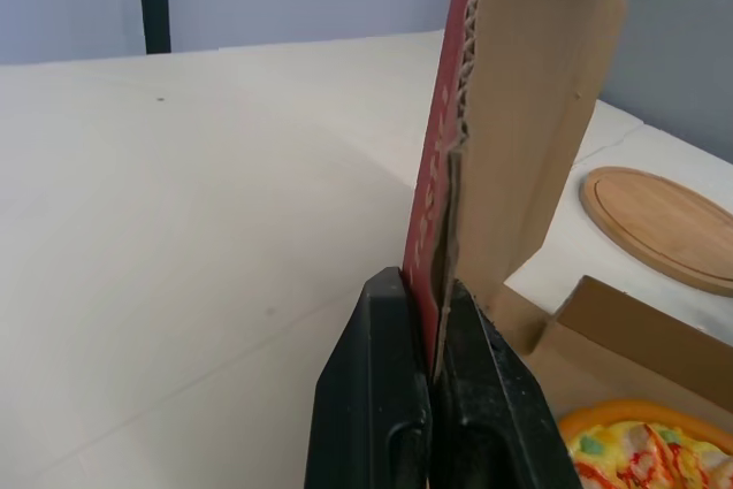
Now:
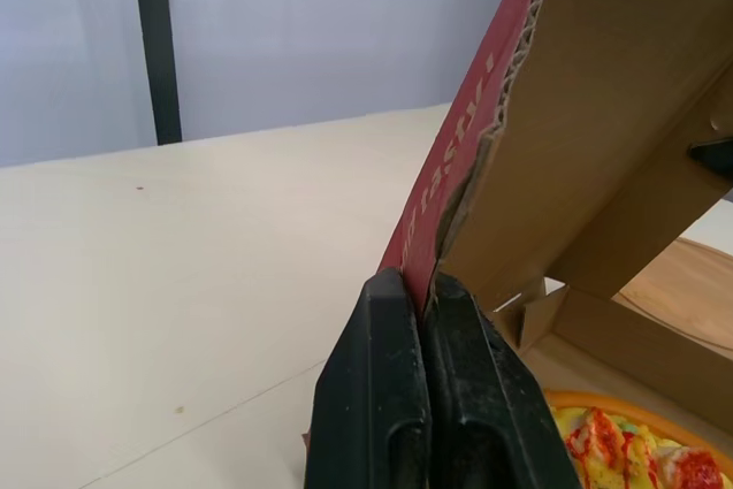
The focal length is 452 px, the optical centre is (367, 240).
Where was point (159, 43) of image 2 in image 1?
out of view
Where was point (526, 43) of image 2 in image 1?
on the gripper
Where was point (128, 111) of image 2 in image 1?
[116, 10]
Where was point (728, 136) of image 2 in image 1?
out of view
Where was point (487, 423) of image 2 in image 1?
on the gripper
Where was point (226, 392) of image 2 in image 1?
[300, 296]
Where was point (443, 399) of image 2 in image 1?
on the gripper
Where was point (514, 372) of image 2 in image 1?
on the gripper
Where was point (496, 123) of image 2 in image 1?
on the gripper
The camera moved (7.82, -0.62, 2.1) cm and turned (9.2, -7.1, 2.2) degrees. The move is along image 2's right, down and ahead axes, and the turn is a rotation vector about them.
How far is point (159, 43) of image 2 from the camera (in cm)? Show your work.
Match in image 1: out of view, so can't triangulate
Depth by eye ≈ 60.0 cm
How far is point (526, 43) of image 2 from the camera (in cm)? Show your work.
Match in image 1: it moves with the camera, so can't triangulate
Depth by eye ≈ 6.2 cm
